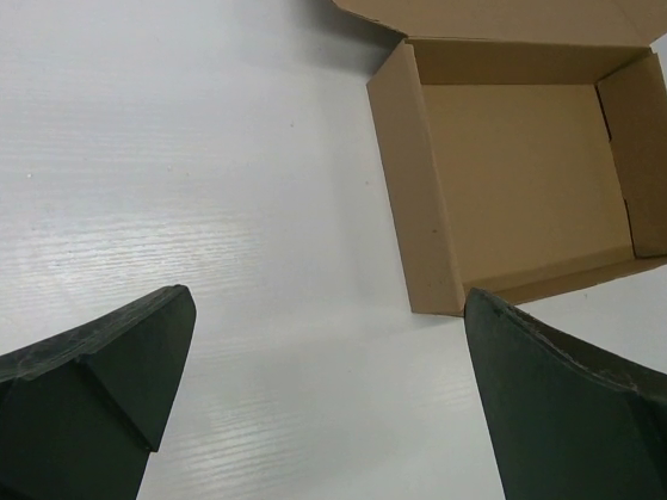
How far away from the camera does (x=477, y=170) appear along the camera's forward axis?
0.39 meters

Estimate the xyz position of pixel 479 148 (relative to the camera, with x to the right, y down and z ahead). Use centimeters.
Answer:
(12.3, -8.5, 38.9)

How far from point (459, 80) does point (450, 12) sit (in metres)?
0.07

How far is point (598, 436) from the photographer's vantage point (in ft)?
0.23

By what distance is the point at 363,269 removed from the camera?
338 mm

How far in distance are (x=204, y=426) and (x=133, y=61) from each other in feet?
0.78

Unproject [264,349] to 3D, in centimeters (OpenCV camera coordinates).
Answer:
(-4.5, 6.4, 30.6)

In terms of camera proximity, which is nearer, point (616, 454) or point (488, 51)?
point (616, 454)

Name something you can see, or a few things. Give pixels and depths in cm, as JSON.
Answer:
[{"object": "box", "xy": [527, 179], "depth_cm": 40.3}]

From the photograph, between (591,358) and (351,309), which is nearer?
(591,358)

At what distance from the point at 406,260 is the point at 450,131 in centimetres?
12.0

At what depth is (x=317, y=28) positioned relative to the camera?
0.35 m

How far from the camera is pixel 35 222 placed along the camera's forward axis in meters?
0.27

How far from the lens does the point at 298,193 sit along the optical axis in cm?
32.8

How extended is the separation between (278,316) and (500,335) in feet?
0.70

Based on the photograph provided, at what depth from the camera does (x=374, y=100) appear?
1.153 ft

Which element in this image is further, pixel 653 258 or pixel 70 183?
pixel 653 258

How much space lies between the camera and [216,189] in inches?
12.14
